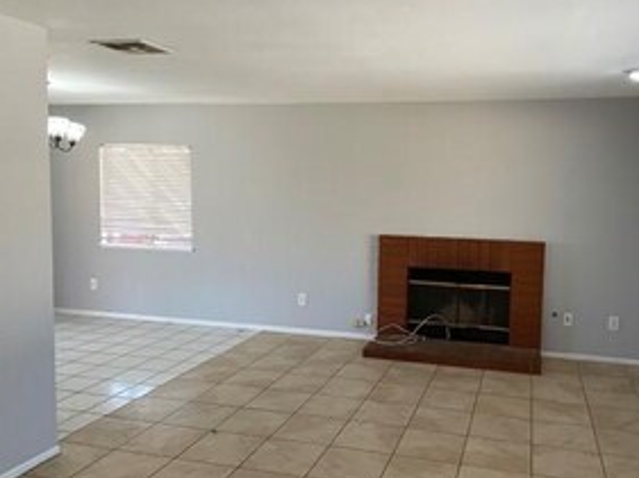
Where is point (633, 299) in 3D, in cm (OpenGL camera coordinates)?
(271, -51, -475)

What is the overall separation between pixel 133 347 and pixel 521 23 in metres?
4.46

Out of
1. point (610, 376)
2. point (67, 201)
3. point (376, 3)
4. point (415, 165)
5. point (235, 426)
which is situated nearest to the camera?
point (376, 3)

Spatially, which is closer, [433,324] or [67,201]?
[433,324]

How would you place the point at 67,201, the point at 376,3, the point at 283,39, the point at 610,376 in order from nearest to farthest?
the point at 376,3 → the point at 283,39 → the point at 610,376 → the point at 67,201

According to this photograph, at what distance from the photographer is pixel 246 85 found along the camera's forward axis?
471cm

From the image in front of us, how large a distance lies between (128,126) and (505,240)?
4.06m

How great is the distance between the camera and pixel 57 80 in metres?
4.86

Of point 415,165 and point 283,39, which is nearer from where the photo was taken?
point 283,39

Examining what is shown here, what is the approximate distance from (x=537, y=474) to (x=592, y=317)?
232 cm

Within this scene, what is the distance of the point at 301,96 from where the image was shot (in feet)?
17.3

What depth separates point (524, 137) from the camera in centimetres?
497

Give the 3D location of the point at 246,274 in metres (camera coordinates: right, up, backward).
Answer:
(-0.69, -0.36, -6.14)

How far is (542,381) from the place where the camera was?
4.47 metres

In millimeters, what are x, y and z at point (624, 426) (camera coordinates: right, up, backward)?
(1973, -1202, -3578)

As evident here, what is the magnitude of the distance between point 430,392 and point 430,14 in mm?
2778

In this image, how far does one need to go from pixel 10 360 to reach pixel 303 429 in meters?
1.66

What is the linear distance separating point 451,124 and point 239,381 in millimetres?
2842

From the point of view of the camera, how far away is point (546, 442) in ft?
11.1

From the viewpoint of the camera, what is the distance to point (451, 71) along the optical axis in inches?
150

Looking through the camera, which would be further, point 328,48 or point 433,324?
point 433,324

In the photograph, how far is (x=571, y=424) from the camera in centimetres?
364

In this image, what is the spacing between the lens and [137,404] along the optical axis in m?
4.20
